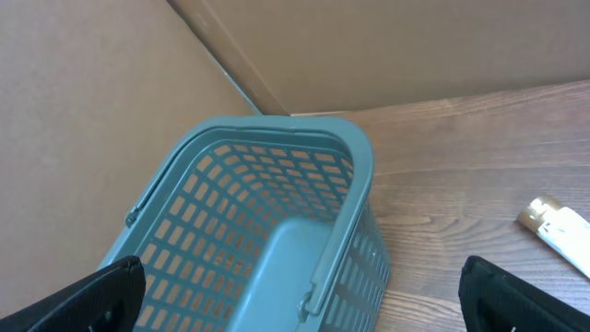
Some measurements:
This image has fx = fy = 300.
How close are the fingertips to the teal basket at (251, 212), distance-wise in centimeters? Round it. -> approximately 44 cm
